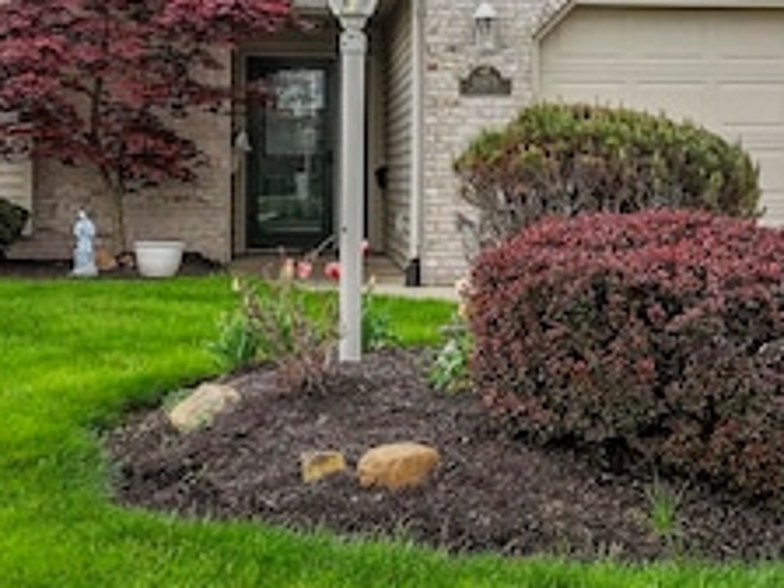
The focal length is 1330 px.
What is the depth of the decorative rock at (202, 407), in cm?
529.3
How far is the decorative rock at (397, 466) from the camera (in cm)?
441.4
